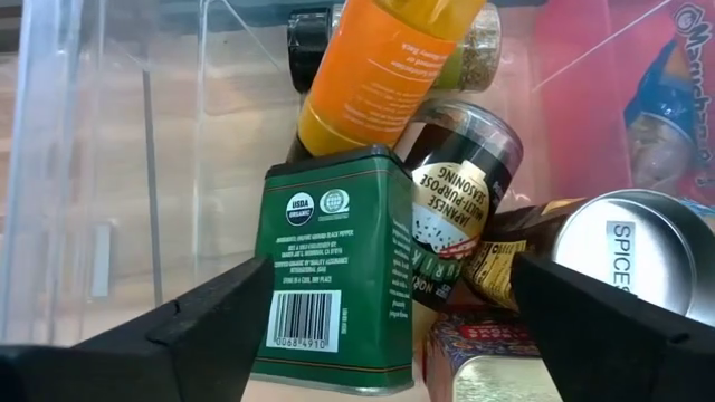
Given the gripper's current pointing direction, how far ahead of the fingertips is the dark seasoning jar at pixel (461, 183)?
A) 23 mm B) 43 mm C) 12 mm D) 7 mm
B)
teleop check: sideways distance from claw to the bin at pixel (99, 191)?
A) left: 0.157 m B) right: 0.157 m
A)
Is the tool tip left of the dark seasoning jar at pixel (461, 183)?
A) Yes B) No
A)
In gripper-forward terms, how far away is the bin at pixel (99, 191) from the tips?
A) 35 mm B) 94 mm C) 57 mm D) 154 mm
B)
